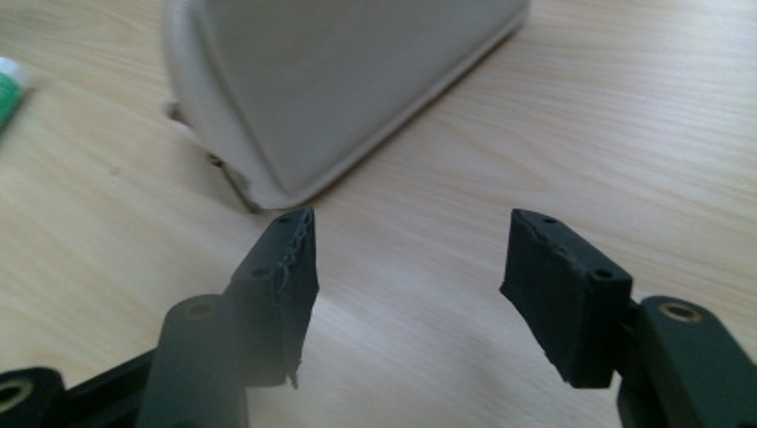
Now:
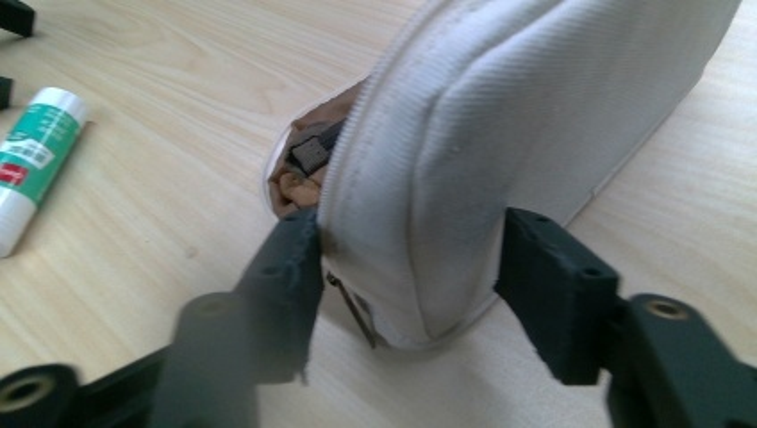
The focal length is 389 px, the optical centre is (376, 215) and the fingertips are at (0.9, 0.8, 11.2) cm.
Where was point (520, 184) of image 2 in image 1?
[324, 56]
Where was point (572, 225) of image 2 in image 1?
[415, 121]
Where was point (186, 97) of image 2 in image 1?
[117, 63]
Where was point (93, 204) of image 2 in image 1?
[33, 146]
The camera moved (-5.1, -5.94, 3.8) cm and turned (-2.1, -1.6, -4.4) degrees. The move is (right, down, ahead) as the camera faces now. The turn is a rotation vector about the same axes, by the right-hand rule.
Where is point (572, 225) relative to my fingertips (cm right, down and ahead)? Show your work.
Same point in image 1: (415, 121)
Lens distortion: small
With the camera's turn undone = (415, 121) rotated by (2.1, 1.6, 4.4) degrees = (434, 109)
Shift in x = 434 - 572 = -138 px
Pixels from centre = 434 - 376 = 58 px
Depth = (focal length × move right - pixels from centre × move ahead) / shift = (389 × (-5.1) - 58 × 3.8) / (-138) = (-1983.9 - 220.4) / (-138) = -2204.3 / (-138) = 16.0 cm
Right of the camera = (x - centre x) × depth / focal length = (572 - 376) × 16.0 / 389 = 8.1 cm
Down from the camera = (y - centre y) × depth / focal length = (225 - 215) × 16.0 / 389 = 0.4 cm
From the fingertips = (right, down, depth) - fingertips = (8.1, 0.4, 16.0) - (0.9, 0.8, 11.2) = (7.2, -0.4, 4.8) cm
Between the fingers? no
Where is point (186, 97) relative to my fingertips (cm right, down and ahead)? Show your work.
Same point in image 1: (117, 63)
Lens distortion: small
With the camera's turn undone = (117, 63) rotated by (2.1, 1.6, 4.4) degrees = (141, 30)
Shift in y = 30 - 97 = -67 px
Pixels from centre = 30 - 215 = -185 px
Depth = (focal length × move down - pixels from centre × move ahead) / shift = (389 × (-5.94) - (-185) × 3.8) / (-67) = (-2310.66 - (-703)) / (-67) = -1607.66 / (-67) = 24.0 cm
Right of the camera = (x - centre x) × depth / focal length = (186 - 376) × 24.0 / 389 = -11.7 cm
Down from the camera = (y - centre y) × depth / focal length = (97 - 215) × 24.0 / 389 = -7.3 cm
From the fingertips = (right, down, depth) - fingertips = (-11.7, -7.3, 24.0) - (0.9, 0.8, 11.2) = (-12.6, -8.1, 12.8) cm
Between the fingers? no
